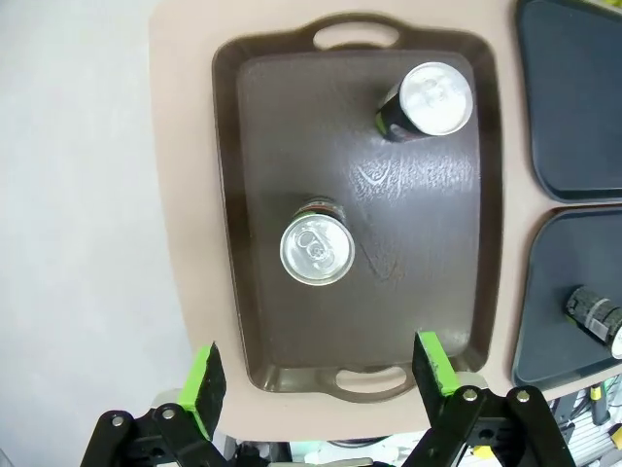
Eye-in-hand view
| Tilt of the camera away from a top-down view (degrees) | 13 |
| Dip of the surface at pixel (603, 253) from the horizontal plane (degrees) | 1 |
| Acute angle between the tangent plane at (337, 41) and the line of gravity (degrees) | 65 |
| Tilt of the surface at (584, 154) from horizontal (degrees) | 1 |
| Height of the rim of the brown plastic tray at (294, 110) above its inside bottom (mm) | 22 |
